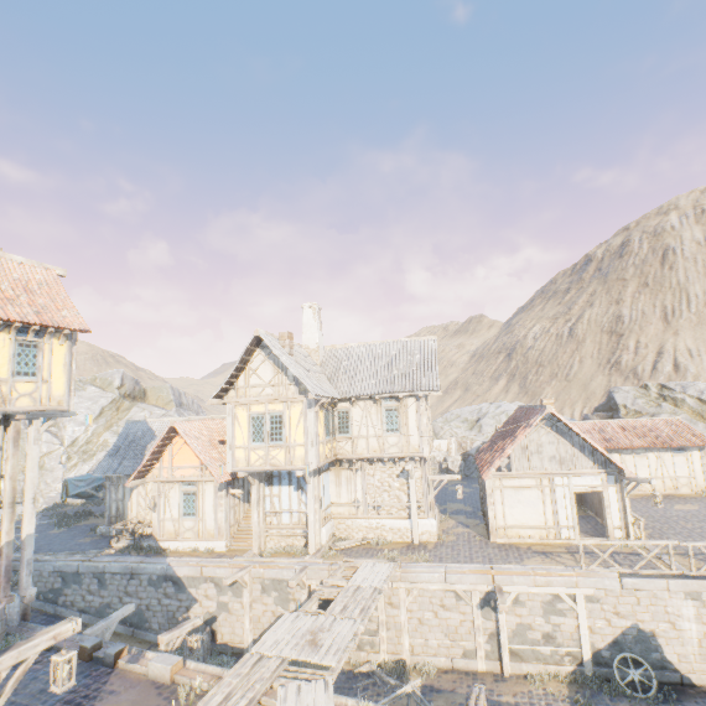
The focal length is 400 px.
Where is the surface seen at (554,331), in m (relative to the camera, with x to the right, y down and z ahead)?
(39.47, -4.08, 75.98)

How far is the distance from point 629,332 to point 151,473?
67.9m

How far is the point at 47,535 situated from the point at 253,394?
1740 centimetres

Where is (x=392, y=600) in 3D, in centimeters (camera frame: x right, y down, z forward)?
(154, 967, 1539)

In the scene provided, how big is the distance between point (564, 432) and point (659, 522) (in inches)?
294

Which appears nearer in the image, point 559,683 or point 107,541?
point 559,683

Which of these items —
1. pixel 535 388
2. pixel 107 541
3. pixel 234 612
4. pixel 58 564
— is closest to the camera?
pixel 234 612

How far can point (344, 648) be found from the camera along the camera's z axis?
10383 mm

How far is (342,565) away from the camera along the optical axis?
631 inches

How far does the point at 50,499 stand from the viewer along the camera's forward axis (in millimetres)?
32482

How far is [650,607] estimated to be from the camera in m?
13.3

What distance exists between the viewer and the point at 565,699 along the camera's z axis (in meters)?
12.6

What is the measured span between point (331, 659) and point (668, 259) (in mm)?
84210

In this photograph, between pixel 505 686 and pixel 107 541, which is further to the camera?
pixel 107 541

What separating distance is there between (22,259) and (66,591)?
592 inches

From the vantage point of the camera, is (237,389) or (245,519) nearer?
(237,389)

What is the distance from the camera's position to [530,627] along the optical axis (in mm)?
14094

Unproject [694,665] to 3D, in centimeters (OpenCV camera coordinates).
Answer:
(1142, 1048, 1276)

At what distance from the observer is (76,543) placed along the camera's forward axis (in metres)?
22.2

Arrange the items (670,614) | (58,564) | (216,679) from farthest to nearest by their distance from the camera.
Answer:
(58,564)
(670,614)
(216,679)

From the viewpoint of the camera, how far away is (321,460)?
17.6 m

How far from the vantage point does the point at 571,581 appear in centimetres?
1385

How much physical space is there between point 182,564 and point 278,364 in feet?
31.8
